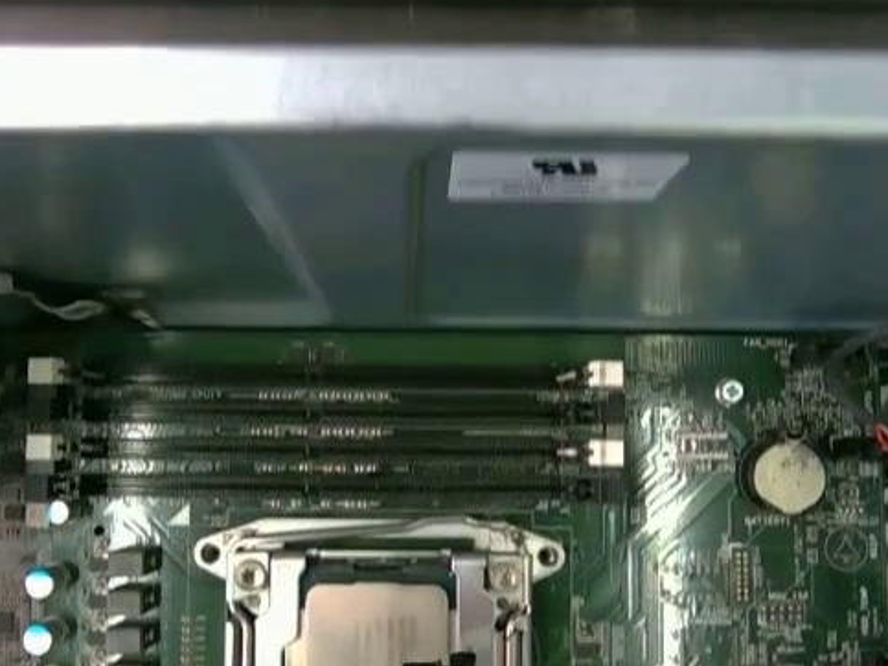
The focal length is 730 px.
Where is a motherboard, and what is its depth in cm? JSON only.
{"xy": [65, 521], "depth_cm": 20.4}
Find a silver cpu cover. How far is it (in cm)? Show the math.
Position in the image: (339, 602)
Endpoints: (227, 643), (530, 640)
Size in pixels = √((530 - 227)² + (643 - 640)²) = 303 px
Actual size ≈ 8.2 cm
Distance = focal length · actual size / size in pixels = 730 · 8.2 / 303 = 19.8 cm
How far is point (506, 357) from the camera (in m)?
0.20
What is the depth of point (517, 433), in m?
0.20
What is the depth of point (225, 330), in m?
0.21
